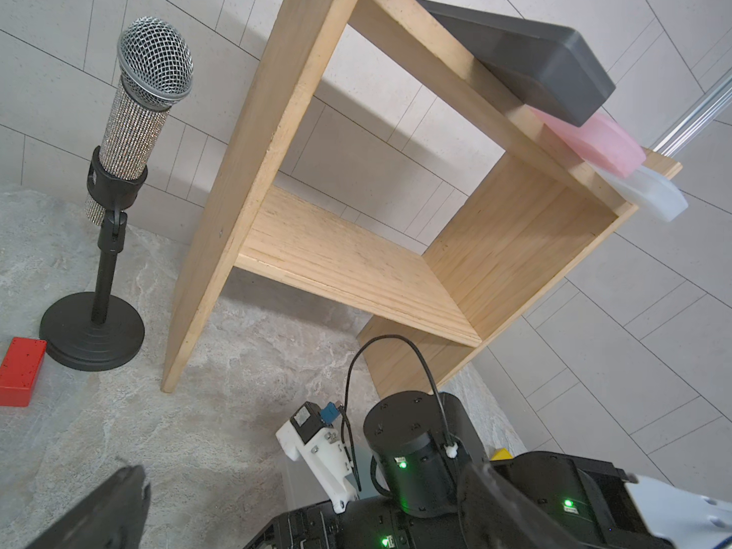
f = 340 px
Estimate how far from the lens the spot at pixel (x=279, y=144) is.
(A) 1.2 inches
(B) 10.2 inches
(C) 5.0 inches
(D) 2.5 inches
B

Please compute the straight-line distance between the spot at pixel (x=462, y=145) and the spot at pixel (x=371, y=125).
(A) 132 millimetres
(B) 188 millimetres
B

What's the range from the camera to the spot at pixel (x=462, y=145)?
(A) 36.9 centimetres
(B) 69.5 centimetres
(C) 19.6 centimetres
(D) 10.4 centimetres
B

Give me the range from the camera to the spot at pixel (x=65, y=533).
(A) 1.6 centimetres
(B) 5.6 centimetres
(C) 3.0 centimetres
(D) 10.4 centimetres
B

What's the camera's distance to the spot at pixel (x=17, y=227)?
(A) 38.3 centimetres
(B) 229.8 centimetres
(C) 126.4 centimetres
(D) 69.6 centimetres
A

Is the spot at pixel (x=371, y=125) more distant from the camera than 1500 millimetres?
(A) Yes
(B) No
B

